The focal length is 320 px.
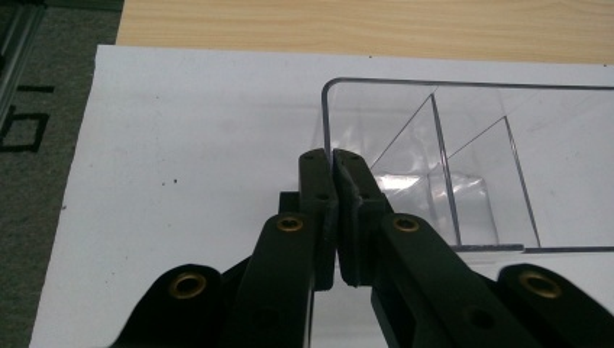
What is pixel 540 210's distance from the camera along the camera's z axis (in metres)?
0.212

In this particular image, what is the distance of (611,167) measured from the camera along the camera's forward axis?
227 millimetres

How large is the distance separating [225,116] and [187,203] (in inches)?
2.51

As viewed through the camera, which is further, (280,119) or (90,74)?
(90,74)

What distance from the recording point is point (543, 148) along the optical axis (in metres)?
0.228

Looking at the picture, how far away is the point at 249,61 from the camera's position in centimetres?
23.1

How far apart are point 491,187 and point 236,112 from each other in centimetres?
18.2

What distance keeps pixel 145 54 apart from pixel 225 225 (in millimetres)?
139

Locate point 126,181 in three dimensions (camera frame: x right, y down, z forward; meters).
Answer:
(-0.112, 0.005, 0.195)

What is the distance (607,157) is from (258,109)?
0.257m

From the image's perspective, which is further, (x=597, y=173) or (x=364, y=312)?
(x=597, y=173)

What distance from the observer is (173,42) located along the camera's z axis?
0.830 ft

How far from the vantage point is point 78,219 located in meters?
0.185

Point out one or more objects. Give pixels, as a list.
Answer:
- clear divided organizer (464, 145)

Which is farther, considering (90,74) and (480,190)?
(90,74)

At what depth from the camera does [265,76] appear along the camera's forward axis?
0.228m

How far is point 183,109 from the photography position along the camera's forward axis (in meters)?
0.214

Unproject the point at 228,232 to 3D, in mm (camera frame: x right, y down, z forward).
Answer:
(-48, 35, 190)
